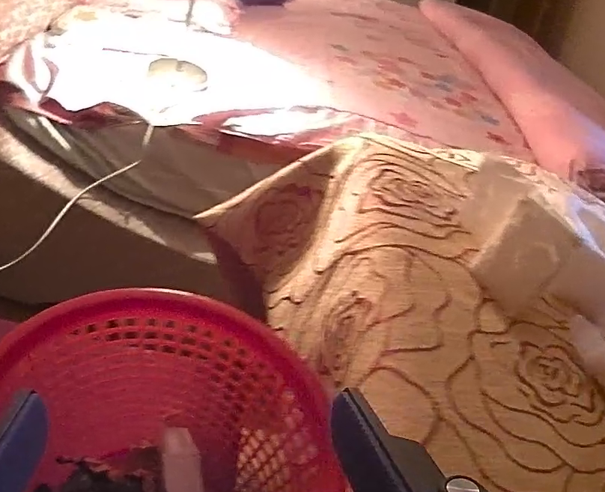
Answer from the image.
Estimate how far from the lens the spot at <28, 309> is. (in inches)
The depth of the spot at <28, 309> is 31.7 in.

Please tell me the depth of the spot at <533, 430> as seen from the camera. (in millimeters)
The spot at <533, 430> is at a depth of 197 mm.

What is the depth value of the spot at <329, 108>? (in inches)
Relative to the camera, the spot at <329, 108> sits at a depth of 30.9 in.

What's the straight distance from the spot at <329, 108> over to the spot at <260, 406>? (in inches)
The distance separating the spot at <329, 108> and the spot at <260, 406> is roughly 24.0 in.

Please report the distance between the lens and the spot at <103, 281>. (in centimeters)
The camera is separated from the spot at <103, 281> by 75.2 cm.

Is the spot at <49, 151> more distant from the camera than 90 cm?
no

